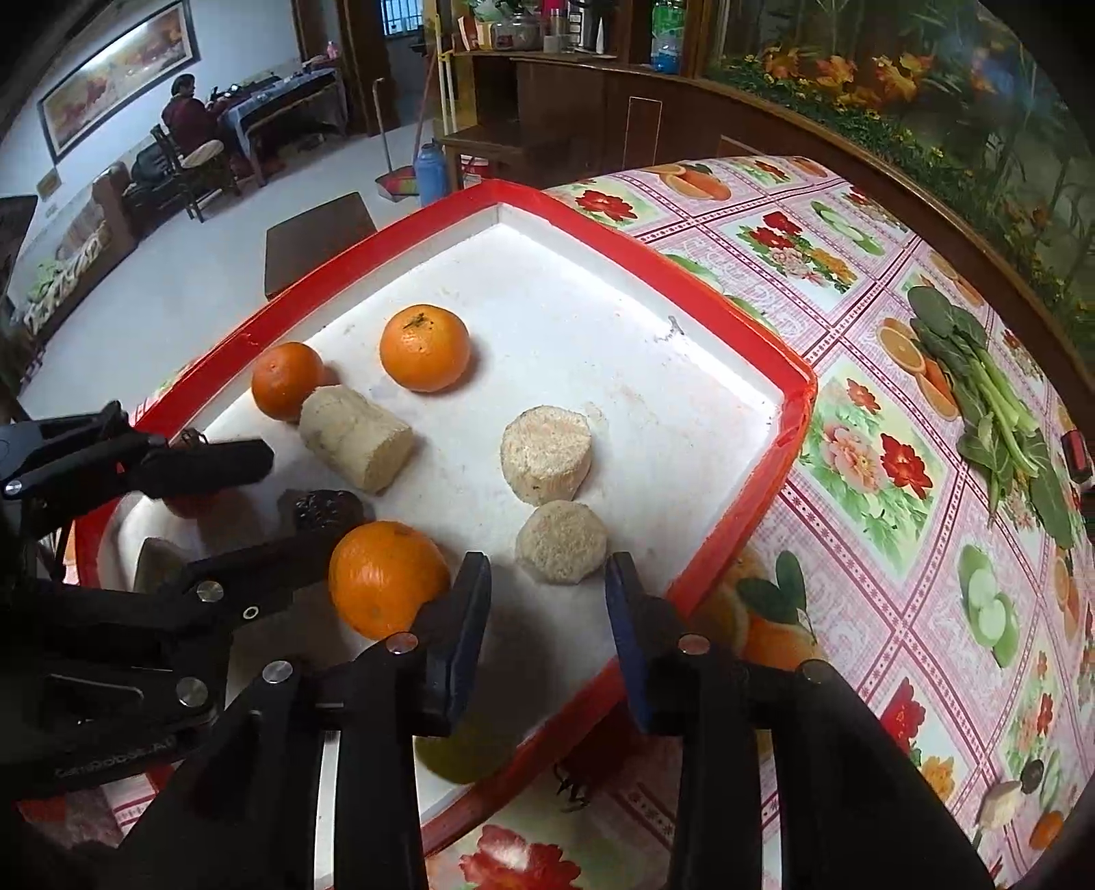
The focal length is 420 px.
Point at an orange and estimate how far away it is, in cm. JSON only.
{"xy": [423, 341], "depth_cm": 14.4}
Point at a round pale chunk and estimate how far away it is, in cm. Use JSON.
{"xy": [549, 443], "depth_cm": 13.3}
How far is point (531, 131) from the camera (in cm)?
107.6
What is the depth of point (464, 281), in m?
0.20
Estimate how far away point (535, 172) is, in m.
1.04
